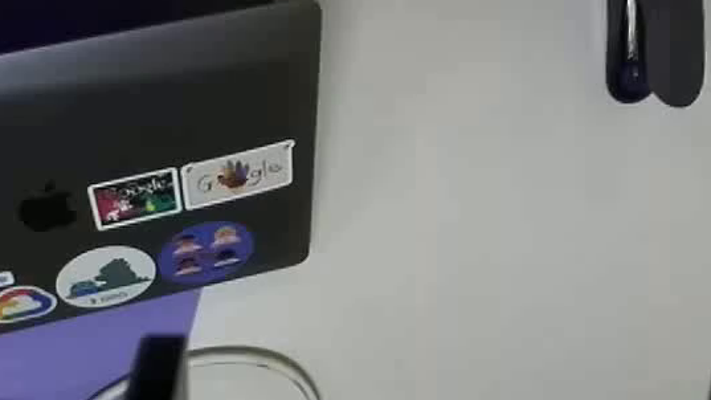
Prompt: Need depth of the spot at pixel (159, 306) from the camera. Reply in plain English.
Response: Roughly 0.619 metres from the viewpoint.

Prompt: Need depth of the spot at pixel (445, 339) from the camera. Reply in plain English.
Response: Roughly 0.705 metres from the viewpoint.

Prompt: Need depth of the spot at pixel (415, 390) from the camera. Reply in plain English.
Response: Roughly 0.711 metres from the viewpoint.

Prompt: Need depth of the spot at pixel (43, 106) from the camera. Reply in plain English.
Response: Roughly 0.456 metres from the viewpoint.

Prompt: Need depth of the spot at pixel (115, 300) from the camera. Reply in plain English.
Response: Roughly 0.579 metres from the viewpoint.

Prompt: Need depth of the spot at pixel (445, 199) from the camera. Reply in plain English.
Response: Roughly 0.665 metres from the viewpoint.

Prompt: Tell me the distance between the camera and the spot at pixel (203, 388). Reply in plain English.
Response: Its depth is about 0.653 metres.

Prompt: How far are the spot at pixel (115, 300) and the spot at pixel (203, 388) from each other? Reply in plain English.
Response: Best guess: 0.110 metres.

